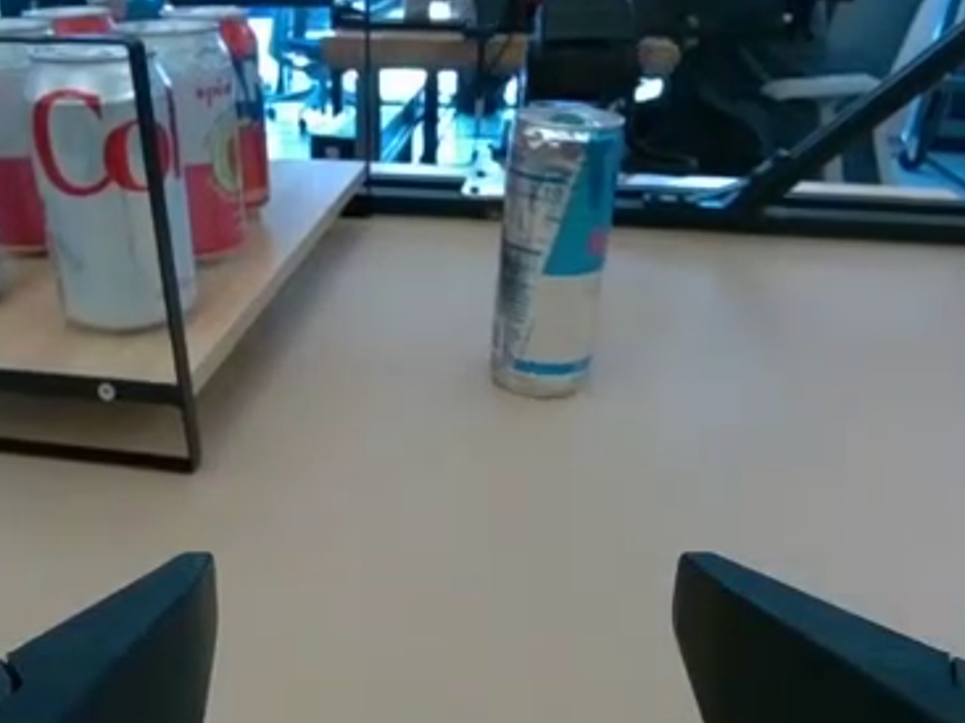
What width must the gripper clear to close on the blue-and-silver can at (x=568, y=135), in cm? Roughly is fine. I'd say 5 cm.
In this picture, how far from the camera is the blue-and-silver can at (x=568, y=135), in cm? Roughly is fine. It's roughly 39 cm from the lens.
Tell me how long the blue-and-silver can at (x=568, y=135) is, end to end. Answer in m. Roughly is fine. It's about 0.15 m long.
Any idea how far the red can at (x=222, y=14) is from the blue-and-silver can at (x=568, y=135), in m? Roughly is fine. About 0.23 m, straight-line.
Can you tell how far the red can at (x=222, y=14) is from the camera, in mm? Looks like 487 mm.
